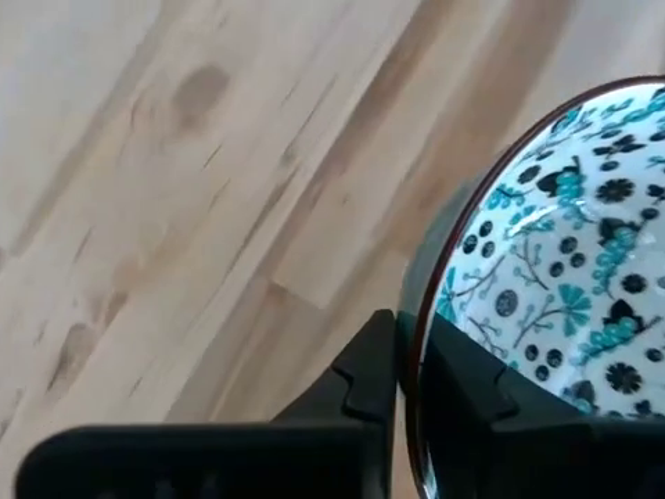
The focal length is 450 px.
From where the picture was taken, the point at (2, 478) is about 199 millimetres away.
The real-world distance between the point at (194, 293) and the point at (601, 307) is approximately 172 millimetres.
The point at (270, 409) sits 236 millimetres from the camera.
